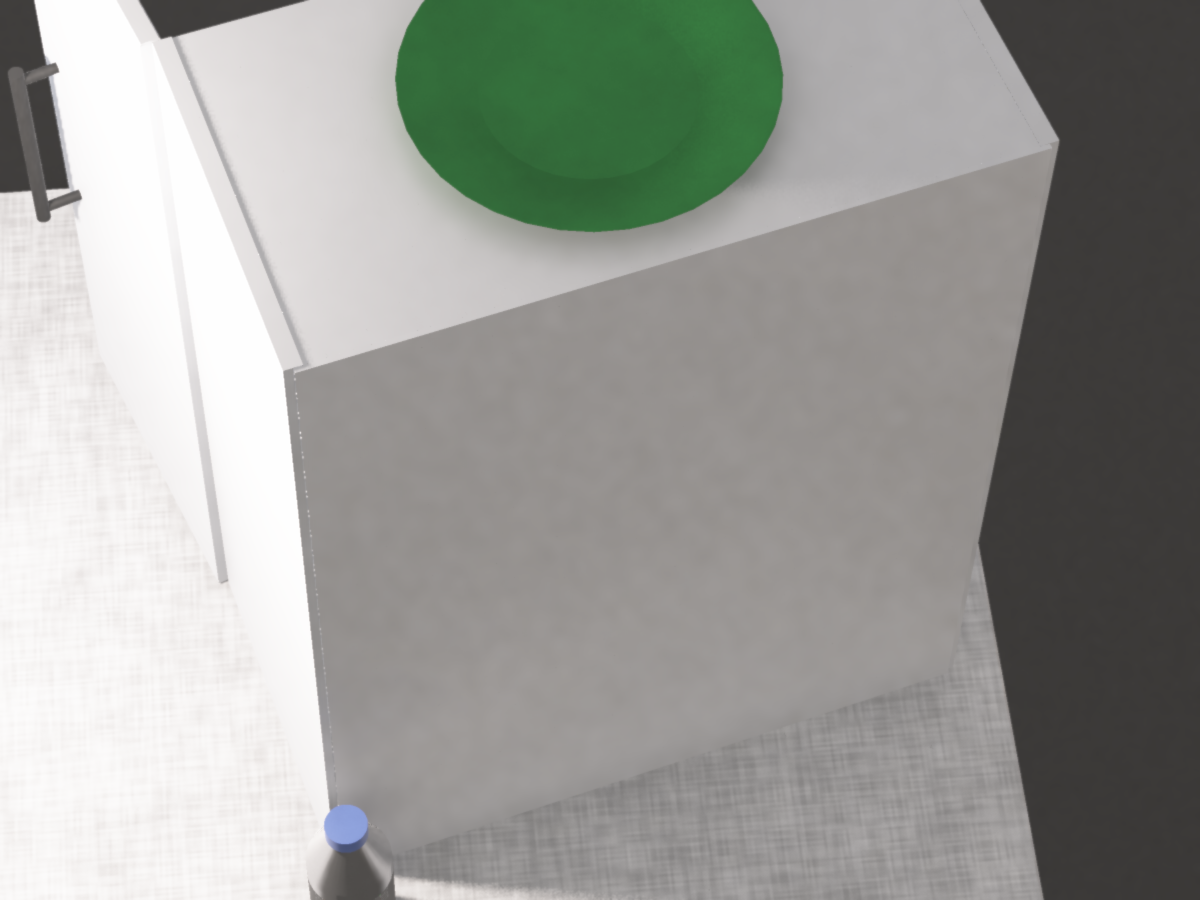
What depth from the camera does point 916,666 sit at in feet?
8.538

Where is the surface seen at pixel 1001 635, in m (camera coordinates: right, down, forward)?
(0.421, 0.194, 3.645)

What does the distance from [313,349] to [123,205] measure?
0.443 m

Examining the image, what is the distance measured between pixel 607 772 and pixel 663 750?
0.146ft

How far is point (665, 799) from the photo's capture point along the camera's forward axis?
2.568 metres

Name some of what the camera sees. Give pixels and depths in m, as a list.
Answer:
- plate (589, 104): 2.104 m

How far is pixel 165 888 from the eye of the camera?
8.275 ft

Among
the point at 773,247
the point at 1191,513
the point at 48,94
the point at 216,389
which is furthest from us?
the point at 48,94

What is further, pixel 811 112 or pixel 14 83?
pixel 14 83

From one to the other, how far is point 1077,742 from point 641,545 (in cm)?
137.5

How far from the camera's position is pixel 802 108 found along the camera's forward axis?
211.0 cm

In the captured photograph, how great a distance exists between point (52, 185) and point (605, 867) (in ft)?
5.446

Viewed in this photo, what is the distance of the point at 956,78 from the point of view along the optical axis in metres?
2.125

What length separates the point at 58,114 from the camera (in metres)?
2.511

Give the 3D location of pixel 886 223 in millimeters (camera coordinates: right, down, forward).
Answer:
(173, -137, 2097)

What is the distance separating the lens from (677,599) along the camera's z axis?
2.383 m

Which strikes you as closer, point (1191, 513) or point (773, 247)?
point (773, 247)

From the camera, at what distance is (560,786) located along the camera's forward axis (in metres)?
2.548
